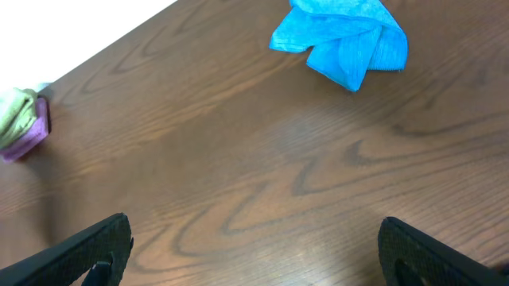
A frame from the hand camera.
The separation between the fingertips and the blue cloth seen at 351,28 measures 43 cm.
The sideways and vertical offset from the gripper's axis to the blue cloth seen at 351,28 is 16 cm to the right and 6 cm up.
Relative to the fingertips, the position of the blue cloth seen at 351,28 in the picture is higher.
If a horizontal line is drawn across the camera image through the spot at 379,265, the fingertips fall above it.
